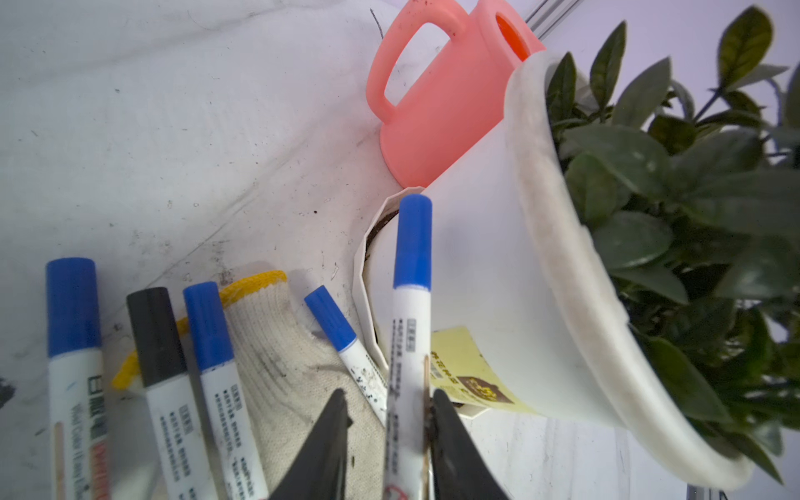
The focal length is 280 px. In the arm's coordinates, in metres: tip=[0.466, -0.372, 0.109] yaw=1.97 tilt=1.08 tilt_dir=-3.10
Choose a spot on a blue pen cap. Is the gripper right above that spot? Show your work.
Blue pen cap: at (73, 311)
Going straight down, the gripper lands at: (314, 411)
Gap right in the image ≈ -0.101 m
Gap up in the image ≈ 0.032 m
Image right, in the arm's axes = (cos(yaw), sin(yaw)) = (cos(1.97), sin(1.97)) = (-0.389, 0.921)
Image up, in the arm's axes = (-sin(yaw), cos(yaw)) = (-0.921, -0.389)
Move = gap right × image right + gap up × image up = -0.101 × (-0.389, 0.921) + 0.032 × (-0.921, -0.389) = (0.010, -0.105) m
Target = tip + move = (0.466, -0.372) + (0.010, -0.105) = (0.476, -0.477) m
Distance to move = √(0.010² + (-0.105)²) = 0.105 m
Lined up (within 0.02 m)? 0.105 ≥ 0.02, so no
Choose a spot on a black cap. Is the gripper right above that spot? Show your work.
Black cap: at (162, 361)
Going straight down, the gripper lands at: (314, 411)
Gap right in the image ≈ -0.068 m
Gap up in the image ≈ 0.016 m
Image right, in the arm's axes = (cos(yaw), sin(yaw)) = (cos(1.97), sin(1.97)) = (-0.389, 0.921)
Image up, in the arm's axes = (-sin(yaw), cos(yaw)) = (-0.921, -0.389)
Move = gap right × image right + gap up × image up = -0.068 × (-0.389, 0.921) + 0.016 × (-0.921, -0.389) = (0.012, -0.069) m
Target = tip + move = (0.466, -0.372) + (0.012, -0.069) = (0.478, -0.441) m
Distance to move = √(0.012² + (-0.069)²) = 0.070 m
Lined up (within 0.02 m)? 0.070 ≥ 0.02, so no
